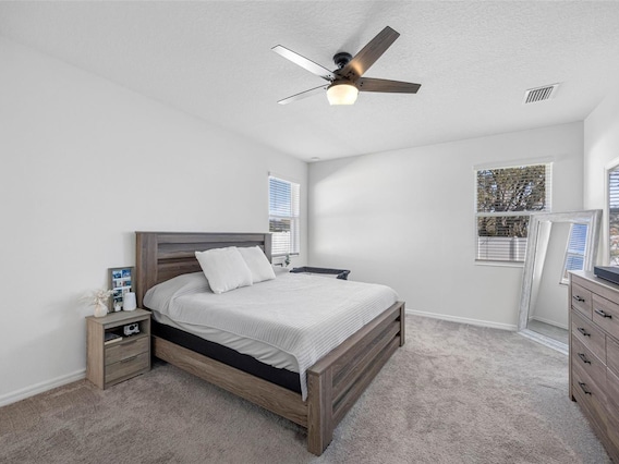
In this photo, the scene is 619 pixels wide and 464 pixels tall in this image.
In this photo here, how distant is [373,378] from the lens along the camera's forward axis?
2.43 metres

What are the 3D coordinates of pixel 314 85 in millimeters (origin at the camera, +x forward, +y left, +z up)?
(2612, -52, 1369)

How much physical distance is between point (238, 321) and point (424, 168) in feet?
11.7

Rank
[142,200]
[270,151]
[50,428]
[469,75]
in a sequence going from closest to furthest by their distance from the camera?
1. [50,428]
2. [469,75]
3. [142,200]
4. [270,151]

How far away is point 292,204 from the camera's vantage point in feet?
17.0

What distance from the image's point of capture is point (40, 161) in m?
2.33

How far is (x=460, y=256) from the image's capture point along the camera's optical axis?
398cm

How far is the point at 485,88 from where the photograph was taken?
257 centimetres

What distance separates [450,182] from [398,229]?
1037 mm

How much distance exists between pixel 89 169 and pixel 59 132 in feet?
1.12

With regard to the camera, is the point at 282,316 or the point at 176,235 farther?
the point at 176,235

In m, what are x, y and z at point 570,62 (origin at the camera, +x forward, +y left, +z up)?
(2.15, -2.09, 1.35)

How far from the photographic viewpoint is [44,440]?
180cm

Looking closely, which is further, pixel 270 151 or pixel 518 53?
pixel 270 151

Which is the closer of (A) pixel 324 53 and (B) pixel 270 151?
(A) pixel 324 53

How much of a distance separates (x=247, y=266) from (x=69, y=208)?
168 centimetres

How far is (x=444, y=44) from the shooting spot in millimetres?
1979

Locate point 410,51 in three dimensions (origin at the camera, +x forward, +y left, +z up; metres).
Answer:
(2.07, -0.76, 1.36)

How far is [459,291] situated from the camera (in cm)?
399

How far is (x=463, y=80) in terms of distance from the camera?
2.44 meters

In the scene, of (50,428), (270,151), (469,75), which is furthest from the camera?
(270,151)

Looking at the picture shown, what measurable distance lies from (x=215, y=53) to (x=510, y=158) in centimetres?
376

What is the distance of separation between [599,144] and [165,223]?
4.68 metres
